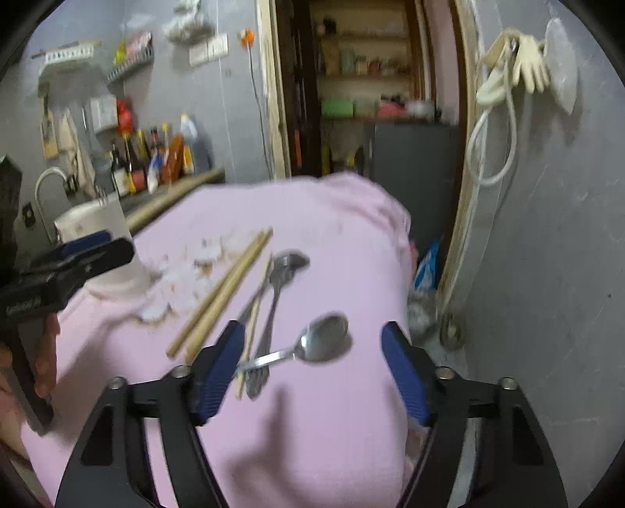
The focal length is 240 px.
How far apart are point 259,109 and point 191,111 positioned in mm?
299

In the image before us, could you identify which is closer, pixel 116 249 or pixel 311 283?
pixel 116 249

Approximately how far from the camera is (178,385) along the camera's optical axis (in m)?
0.062

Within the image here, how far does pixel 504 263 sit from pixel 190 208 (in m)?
0.966

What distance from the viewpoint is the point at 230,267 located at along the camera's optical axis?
0.963 ft

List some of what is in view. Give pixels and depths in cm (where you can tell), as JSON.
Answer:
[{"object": "tap", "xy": [38, 195]}, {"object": "jar", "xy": [451, 332], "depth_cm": 92.6}]

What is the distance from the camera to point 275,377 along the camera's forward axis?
0.161m

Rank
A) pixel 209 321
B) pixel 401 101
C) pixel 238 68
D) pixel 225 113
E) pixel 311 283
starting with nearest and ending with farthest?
pixel 209 321 < pixel 311 283 < pixel 238 68 < pixel 225 113 < pixel 401 101

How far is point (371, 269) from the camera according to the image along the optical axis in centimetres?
25.5

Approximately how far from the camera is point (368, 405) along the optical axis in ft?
0.450

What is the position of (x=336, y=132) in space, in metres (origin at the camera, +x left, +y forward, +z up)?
(-0.228, 1.836, 1.092)

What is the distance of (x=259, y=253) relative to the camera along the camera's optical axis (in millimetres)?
310

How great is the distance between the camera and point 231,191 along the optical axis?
0.528m

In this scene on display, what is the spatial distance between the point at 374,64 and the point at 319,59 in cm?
44.7

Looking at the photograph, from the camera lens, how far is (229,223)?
393 mm

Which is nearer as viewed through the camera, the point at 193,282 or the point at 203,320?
the point at 203,320

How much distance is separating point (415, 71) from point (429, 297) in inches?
67.84

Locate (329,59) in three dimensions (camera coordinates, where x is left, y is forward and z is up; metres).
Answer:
(-0.154, 1.439, 1.640)
